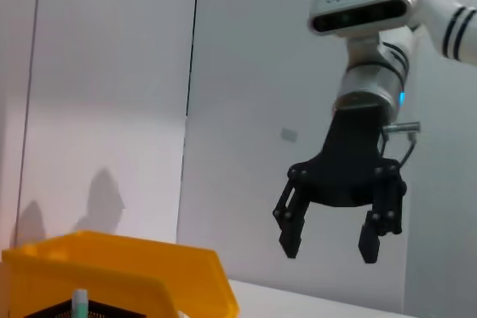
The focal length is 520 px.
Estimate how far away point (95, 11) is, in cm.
71.6
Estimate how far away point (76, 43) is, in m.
0.682
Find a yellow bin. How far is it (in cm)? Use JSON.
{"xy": [151, 279], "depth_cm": 47.8}
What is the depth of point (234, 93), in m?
0.962
